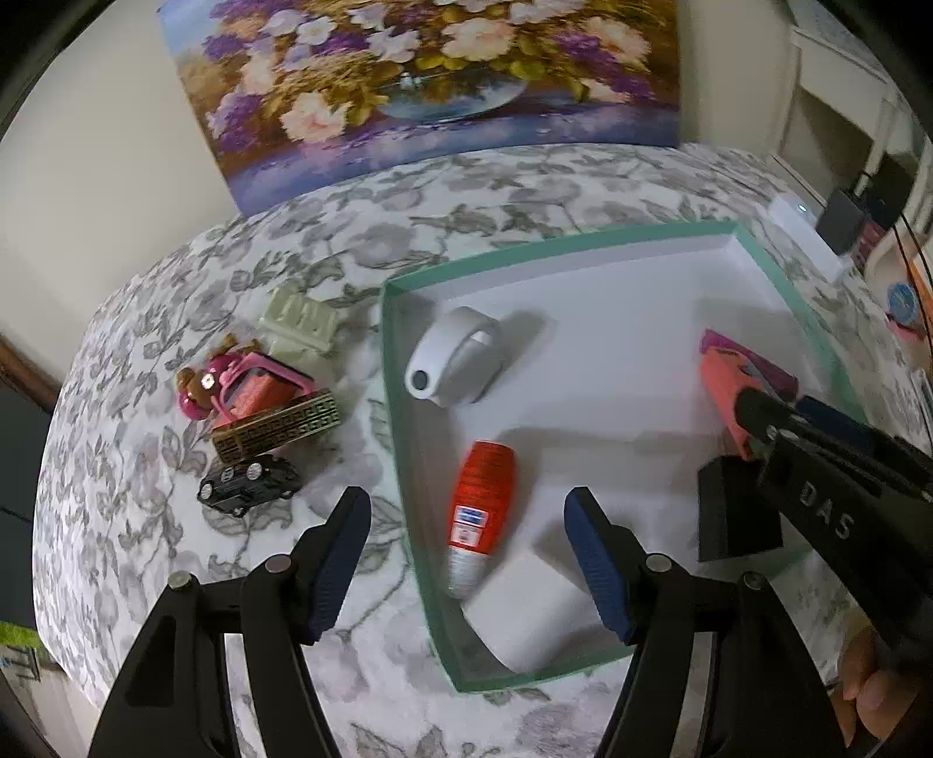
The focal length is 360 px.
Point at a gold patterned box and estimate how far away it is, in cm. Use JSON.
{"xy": [277, 425], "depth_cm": 18.4}
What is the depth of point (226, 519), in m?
0.192
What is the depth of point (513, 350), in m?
0.210
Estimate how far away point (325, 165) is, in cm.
33.9
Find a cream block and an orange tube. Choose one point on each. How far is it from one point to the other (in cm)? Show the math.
Cream block: at (297, 321), depth ≈ 20.5 cm
Orange tube: at (480, 501), depth ≈ 15.6 cm
Offset across the image ≈ 14.8 cm
Depth offset = 20.5 − 15.6 = 4.9 cm
Straight-line distance = √(offset across the image² + depth offset²) = √(14.8² + 4.9²) = 15.6 cm
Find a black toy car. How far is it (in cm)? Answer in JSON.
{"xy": [251, 480], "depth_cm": 17.3}
